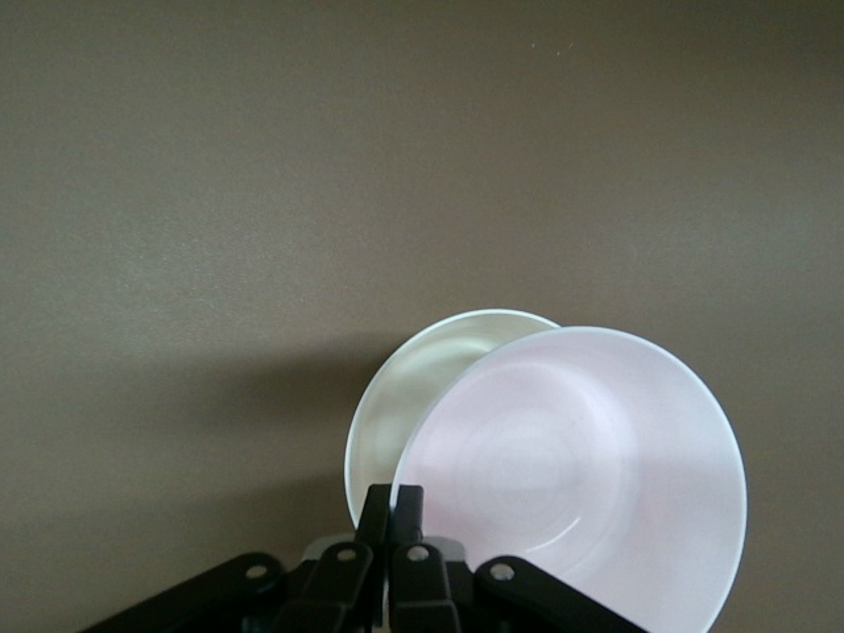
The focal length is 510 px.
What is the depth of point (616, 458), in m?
0.193
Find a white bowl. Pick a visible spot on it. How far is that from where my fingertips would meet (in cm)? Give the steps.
Where the fingertips would meet: pixel (394, 515), depth: about 16.4 cm
White bowl: pixel (578, 454), depth: about 19.5 cm
Ahead = object depth - fingertip depth = 19.5 - 16.4 = 3.1 cm
Right of the fingertips: about 6.8 cm
Down from the fingertips: about -1.2 cm
Distance = sqrt(ahead^2 + right^2 + down^2) = sqrt(3.1^2 + 6.8^2 + (-1.2)^2) = 7.6 cm
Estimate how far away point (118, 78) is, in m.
0.206
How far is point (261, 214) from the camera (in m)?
0.221
